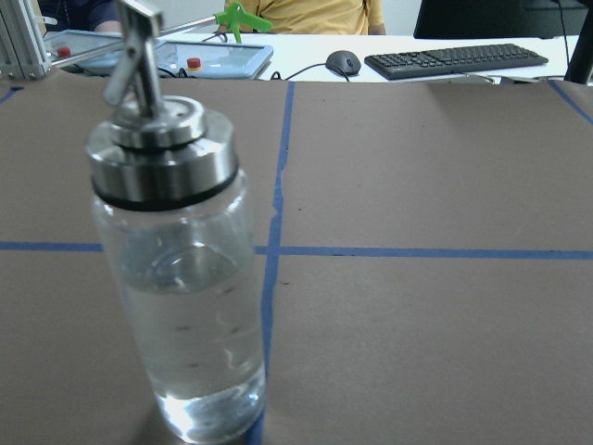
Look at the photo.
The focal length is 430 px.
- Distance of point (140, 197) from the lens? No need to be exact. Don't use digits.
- Fifteen centimetres.
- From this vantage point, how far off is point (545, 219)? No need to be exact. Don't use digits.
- Thirty-nine centimetres.
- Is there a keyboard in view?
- Yes.
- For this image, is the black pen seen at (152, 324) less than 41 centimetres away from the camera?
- Black pen not visible.
